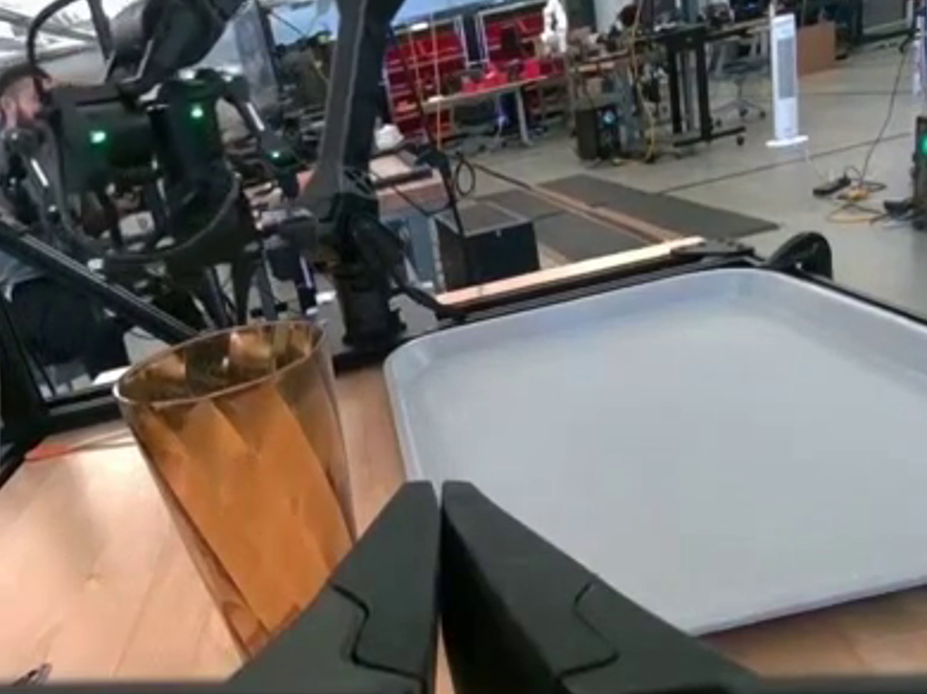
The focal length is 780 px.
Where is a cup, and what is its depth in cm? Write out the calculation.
Pixel: (253, 476)
Edges: (181, 515), (341, 435)
Size in the image = √((341 − 181)² + (515 − 435)²) = 179 px
Real size ≈ 7.0 cm
Distance = focal length × real size ÷ size in the image = 780 × 7.0 ÷ 179 = 30.5 cm
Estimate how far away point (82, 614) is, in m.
0.46
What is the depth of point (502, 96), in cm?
544.9
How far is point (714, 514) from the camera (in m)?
0.41
